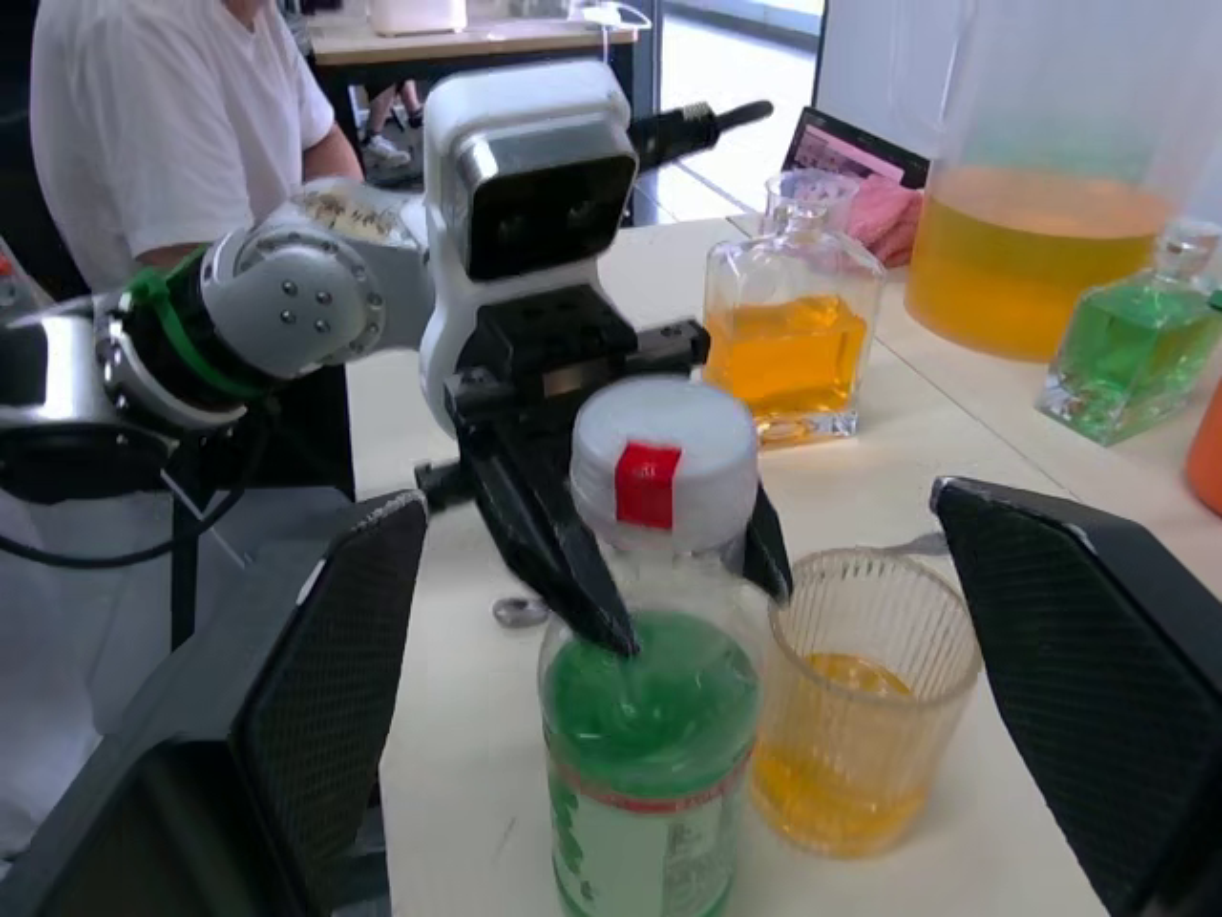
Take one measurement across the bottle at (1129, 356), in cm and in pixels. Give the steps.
Actual size ≈ 13.7 cm
Edge pixels: (1087, 436), (1200, 222)
Apparent size = √((1200 - 1087)² + (436 - 222)²) = 242 px
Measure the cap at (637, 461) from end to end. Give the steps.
Actual size ≈ 3.5 cm
Edge pixels: (573, 455), (756, 472)
Apparent size = √((756 - 573)² + (472 - 455)²) = 184 px
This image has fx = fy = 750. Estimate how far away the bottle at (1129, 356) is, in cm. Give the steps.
Depth = focal length × actual size / apparent size = 750 × 13.7 / 242 = 42.5 cm
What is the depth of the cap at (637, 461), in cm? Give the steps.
Depth = focal length × actual size / apparent size = 750 × 3.5 / 184 = 14.3 cm
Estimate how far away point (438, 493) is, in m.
0.222
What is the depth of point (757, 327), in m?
0.427
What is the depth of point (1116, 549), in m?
0.072
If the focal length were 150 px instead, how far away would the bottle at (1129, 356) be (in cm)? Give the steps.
Depth = focal length × actual size / apparent size = 150 × 13.7 / 242 = 8.5 cm
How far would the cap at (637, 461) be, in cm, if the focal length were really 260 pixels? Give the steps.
Depth = focal length × actual size / apparent size = 260 × 3.5 / 184 = 4.9 cm
